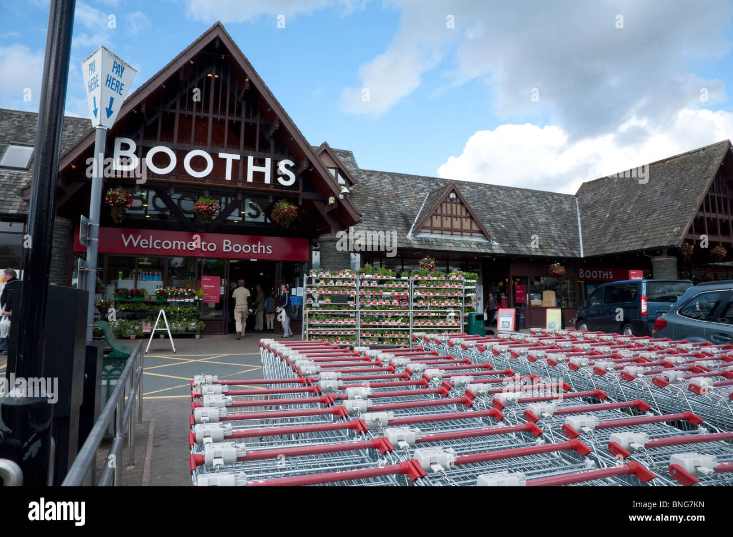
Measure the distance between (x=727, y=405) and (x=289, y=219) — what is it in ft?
37.8

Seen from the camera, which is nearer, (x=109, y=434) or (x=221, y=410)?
(x=221, y=410)

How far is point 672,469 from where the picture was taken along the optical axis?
1.81 metres

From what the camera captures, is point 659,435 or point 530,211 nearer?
point 659,435

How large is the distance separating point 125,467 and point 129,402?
763 millimetres

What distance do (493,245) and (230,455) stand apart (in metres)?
18.8

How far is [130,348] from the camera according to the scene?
5188 millimetres

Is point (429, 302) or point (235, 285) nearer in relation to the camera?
point (429, 302)

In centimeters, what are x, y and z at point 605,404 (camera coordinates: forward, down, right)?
(271, 83, 146)

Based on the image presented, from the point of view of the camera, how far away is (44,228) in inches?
94.6

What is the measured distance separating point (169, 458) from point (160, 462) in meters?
0.12

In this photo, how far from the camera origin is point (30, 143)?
16188mm

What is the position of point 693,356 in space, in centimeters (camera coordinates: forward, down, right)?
(448, 89, 330)

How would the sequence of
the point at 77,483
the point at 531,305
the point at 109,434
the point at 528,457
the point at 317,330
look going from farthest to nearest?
the point at 531,305 → the point at 317,330 → the point at 109,434 → the point at 528,457 → the point at 77,483

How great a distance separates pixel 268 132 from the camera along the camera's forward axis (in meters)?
13.6

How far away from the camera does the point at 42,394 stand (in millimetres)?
2350

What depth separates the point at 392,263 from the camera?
18.8m

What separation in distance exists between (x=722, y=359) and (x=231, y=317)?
14.4m

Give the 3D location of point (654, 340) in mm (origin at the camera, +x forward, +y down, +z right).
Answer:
(5504, 887, 3571)

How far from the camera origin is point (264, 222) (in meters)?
15.6

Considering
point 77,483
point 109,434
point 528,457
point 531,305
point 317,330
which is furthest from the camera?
point 531,305

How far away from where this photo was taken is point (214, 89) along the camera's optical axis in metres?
13.5

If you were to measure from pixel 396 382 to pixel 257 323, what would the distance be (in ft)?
46.5
